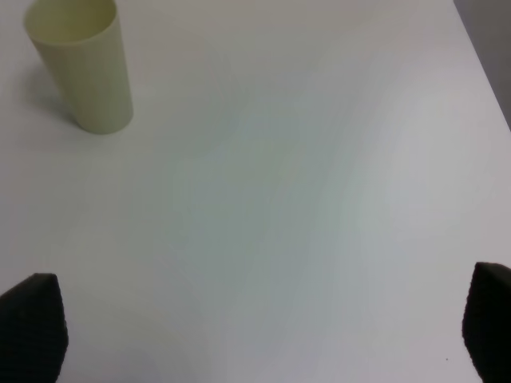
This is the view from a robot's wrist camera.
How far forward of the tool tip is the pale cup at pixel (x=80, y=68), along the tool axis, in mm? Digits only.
294

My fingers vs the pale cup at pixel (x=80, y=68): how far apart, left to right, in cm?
13 to the left

